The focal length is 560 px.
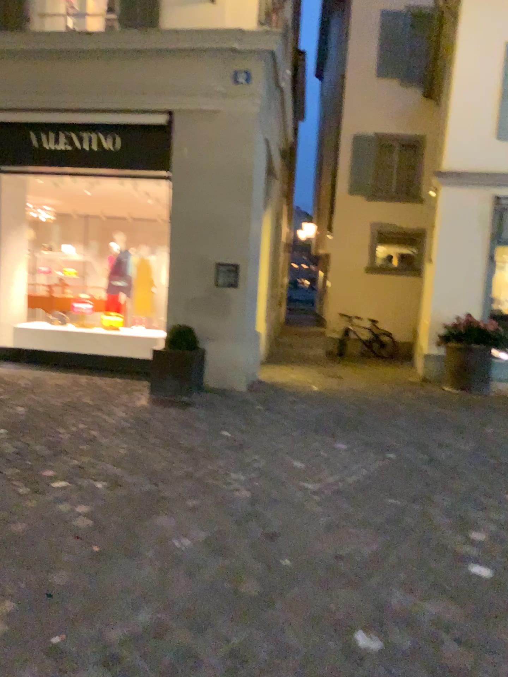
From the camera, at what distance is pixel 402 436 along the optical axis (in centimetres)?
478

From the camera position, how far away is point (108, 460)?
12.1ft

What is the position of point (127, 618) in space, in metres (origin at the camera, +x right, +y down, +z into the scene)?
(-0.47, 1.06, 2.05)

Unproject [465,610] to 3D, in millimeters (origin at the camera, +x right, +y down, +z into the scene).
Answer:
(847, 1115, 2213)

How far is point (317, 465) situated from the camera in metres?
3.84

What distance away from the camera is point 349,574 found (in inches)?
96.0

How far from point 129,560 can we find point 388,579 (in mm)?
1139

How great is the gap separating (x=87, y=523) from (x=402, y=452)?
2.50m

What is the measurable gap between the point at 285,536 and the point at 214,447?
1.44 m

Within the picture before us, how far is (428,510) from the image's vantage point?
125 inches

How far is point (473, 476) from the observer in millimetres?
3875

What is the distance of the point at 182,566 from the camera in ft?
7.98

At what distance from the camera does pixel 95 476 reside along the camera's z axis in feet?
11.1

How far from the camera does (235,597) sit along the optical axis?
2217mm

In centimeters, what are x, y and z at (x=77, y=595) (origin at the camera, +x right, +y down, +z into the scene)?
(-69, 104, 218)
